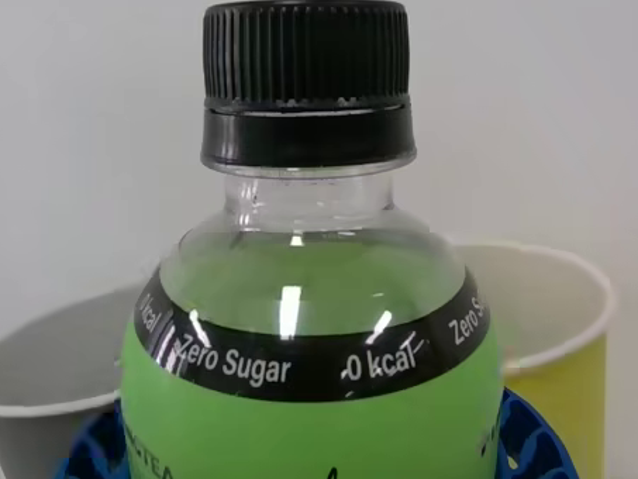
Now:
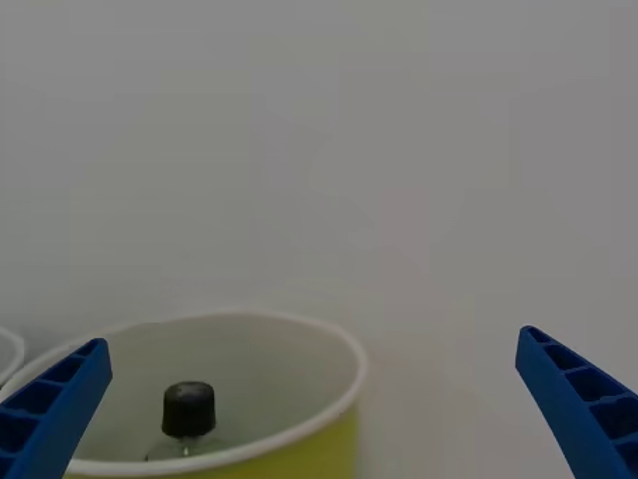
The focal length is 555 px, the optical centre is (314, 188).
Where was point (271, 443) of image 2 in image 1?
[553, 354]
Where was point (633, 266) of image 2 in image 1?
out of view
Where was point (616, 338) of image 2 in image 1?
out of view
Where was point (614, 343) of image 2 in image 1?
out of view
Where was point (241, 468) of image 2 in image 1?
[530, 377]
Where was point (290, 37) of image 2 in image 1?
out of view
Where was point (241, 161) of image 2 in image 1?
[445, 98]
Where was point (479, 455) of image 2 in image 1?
out of view
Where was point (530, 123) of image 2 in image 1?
out of view
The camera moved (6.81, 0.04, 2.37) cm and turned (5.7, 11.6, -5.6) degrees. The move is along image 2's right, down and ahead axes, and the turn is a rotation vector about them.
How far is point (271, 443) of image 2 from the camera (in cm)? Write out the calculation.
In image 1: (553, 354)
Lens distortion: small
Without the rotation = (553, 354) rotated by (-5.7, -11.6, 5.6) degrees = (416, 421)
Disparity in x = 416 − 271 = 145 px
Pixels from centre = 416 − 314 = 102 px
Depth = (focal length × move right − pixels from centre × move ahead) ÷ disparity = (555 × 6.81 − 102 × 2.37) ÷ 145 = (3779.55 − 241.74) ÷ 145 = 3537.81 ÷ 145 = 24.4 cm
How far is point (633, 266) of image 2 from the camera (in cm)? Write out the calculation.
In image 1: out of view, so can't triangulate
Estimated depth ≈ 40.7 cm
